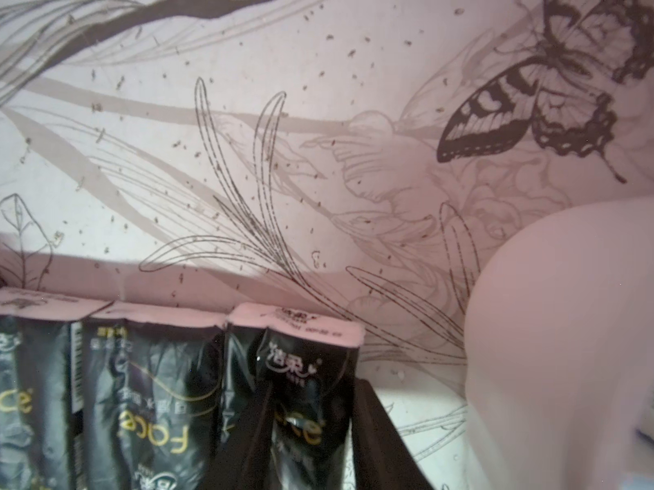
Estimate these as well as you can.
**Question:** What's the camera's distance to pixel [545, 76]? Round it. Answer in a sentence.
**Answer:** From the viewpoint of this photo, pixel [545, 76] is 0.10 m away.

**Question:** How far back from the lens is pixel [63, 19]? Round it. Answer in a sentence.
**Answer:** The camera sees pixel [63, 19] at a depth of 0.09 m.

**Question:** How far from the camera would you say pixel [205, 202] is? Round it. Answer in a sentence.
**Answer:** The range from the camera to pixel [205, 202] is 0.10 m.

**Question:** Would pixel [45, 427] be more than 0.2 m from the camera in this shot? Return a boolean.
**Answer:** false

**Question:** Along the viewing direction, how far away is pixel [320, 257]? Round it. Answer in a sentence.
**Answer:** By my estimate, pixel [320, 257] is 0.11 m from the camera.

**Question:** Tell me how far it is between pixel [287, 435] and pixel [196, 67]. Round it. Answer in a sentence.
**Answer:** The 3D distance between pixel [287, 435] and pixel [196, 67] comes to 0.12 m.

